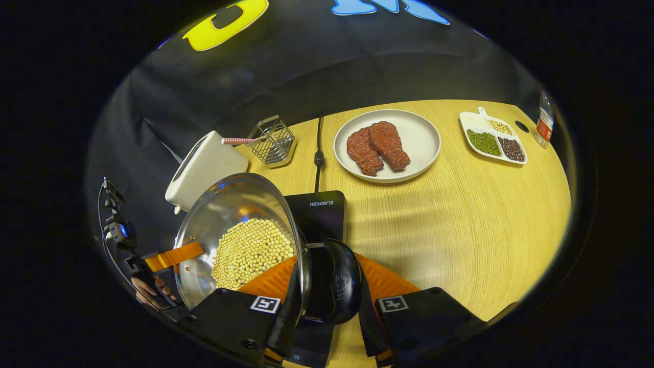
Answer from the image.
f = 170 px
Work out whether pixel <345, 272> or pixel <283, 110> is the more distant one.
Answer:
pixel <283, 110>
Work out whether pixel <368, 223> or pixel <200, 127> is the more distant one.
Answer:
pixel <200, 127>
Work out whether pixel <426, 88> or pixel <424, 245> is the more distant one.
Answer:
pixel <426, 88>
